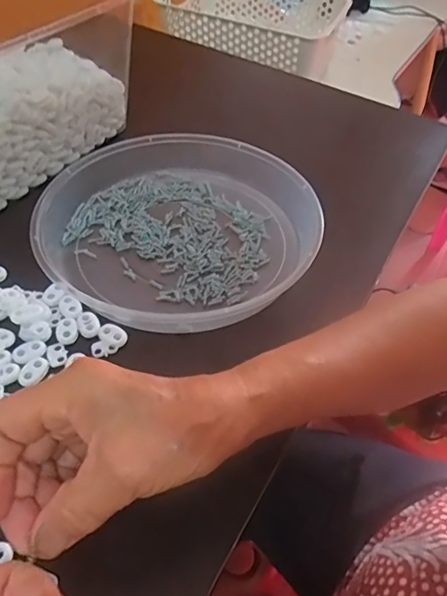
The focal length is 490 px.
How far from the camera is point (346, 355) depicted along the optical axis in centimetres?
27.3

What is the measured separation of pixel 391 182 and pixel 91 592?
0.473 m

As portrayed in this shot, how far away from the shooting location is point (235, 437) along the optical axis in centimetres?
23.3

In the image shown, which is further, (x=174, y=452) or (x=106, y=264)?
(x=106, y=264)

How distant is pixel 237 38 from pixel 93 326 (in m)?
0.636

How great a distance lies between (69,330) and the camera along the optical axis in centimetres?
37.2

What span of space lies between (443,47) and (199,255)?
1.533m

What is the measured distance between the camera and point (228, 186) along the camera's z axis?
1.626 feet

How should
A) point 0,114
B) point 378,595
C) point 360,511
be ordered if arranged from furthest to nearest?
1. point 360,511
2. point 0,114
3. point 378,595

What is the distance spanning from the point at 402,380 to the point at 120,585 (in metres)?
0.290

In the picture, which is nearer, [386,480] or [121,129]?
[386,480]

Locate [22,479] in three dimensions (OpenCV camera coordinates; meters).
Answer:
(-0.094, 0.085, 0.240)

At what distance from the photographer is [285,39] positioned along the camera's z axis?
30.15 inches

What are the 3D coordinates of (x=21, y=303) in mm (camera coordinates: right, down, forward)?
(-148, 4, 372)

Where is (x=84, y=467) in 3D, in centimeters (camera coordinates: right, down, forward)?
(-6.0, 7.3, 21.9)

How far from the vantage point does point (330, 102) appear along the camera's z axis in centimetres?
60.6

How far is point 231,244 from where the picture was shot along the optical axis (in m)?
0.440

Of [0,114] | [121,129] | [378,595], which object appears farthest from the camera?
[121,129]

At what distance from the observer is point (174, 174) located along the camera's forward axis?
0.502 metres

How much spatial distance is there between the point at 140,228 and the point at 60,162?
4.89 inches

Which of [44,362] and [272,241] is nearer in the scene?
[44,362]

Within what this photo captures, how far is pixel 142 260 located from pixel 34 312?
3.87 inches

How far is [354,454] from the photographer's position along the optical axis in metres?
0.492
